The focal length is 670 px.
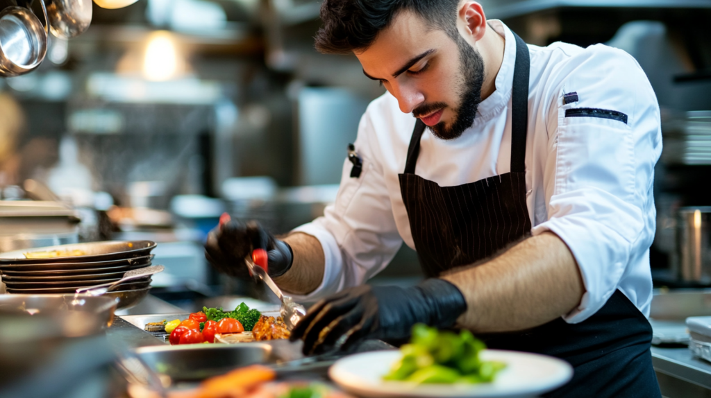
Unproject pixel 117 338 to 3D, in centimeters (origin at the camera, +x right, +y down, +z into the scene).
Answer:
(-47, 28, 133)

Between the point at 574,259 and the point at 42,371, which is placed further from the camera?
the point at 574,259

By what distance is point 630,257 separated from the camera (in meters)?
1.39

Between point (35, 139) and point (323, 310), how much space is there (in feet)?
20.5

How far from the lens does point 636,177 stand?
1.43 metres

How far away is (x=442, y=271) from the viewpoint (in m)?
1.95

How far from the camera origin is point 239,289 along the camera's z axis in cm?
464

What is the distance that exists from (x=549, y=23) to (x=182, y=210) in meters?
4.64

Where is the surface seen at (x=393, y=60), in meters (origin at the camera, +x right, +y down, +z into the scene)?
(0.09, -0.32, 1.58)

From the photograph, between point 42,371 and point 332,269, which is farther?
point 332,269

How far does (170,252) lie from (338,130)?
2.33m

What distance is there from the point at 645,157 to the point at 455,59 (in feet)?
1.60

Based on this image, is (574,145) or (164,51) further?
(164,51)

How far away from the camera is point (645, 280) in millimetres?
1621

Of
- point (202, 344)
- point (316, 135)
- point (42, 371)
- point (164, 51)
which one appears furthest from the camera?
point (316, 135)

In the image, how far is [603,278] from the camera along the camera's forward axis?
1.28 m

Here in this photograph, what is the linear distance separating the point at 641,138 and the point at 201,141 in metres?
6.09

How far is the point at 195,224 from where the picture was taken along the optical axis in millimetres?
6430

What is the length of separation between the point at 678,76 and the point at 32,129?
562 centimetres

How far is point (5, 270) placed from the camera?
5.52 ft

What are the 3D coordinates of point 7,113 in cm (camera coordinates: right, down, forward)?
(-328, -81, 634)

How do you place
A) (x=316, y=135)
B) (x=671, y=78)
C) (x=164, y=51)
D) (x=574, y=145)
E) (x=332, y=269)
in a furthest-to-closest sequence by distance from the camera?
1. (x=316, y=135)
2. (x=164, y=51)
3. (x=671, y=78)
4. (x=332, y=269)
5. (x=574, y=145)

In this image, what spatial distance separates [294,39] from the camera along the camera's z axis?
221 inches
